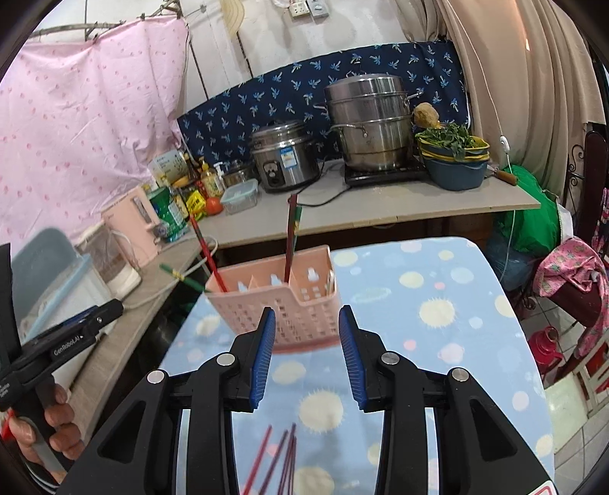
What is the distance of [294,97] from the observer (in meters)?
0.929

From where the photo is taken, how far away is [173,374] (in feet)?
1.217

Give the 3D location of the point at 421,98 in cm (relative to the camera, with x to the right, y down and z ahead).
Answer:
(50.7, -65.6, 79.8)

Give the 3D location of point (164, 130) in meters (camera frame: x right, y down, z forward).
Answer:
(-0.715, -0.603, 0.958)

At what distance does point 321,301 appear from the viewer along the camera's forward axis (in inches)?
11.79

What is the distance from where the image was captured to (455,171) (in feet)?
1.812

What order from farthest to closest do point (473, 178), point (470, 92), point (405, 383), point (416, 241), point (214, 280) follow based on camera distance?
1. point (470, 92)
2. point (473, 178)
3. point (416, 241)
4. point (214, 280)
5. point (405, 383)

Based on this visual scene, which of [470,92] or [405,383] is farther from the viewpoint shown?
[470,92]

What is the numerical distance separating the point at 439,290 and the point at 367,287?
13.7 cm

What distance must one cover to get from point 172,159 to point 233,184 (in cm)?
39.9

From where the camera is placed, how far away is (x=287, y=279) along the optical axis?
334 millimetres

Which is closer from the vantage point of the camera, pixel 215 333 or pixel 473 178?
pixel 215 333

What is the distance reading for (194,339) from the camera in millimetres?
442

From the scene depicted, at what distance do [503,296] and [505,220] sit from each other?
1.722 feet

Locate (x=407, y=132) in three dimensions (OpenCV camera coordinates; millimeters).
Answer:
(338, -383, 665)

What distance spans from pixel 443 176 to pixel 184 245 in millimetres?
837

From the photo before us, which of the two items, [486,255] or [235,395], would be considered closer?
[235,395]

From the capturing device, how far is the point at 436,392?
5.9cm

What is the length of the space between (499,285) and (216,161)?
135.0 cm

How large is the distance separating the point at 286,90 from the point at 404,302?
100.3 centimetres

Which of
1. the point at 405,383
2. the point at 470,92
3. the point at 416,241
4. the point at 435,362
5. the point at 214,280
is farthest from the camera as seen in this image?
the point at 470,92

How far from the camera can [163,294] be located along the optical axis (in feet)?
1.662

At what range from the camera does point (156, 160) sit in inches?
37.87
